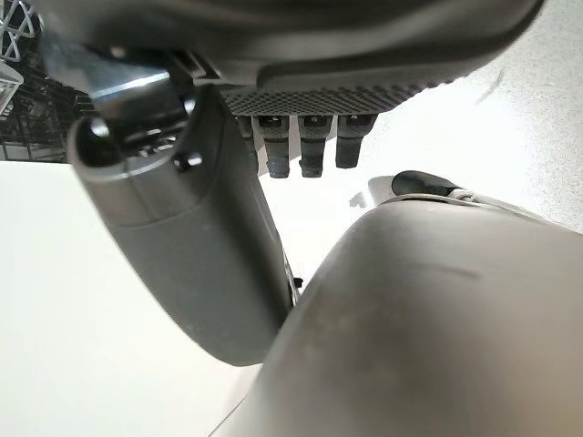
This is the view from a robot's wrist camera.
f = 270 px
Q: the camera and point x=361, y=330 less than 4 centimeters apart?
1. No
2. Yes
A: 1
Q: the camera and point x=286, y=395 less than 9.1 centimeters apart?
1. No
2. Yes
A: 2
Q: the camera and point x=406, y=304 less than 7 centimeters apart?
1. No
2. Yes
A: 1
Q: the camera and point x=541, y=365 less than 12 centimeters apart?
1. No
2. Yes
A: 2
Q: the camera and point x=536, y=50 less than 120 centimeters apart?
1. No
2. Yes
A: 2
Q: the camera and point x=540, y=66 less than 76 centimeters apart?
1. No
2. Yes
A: 2
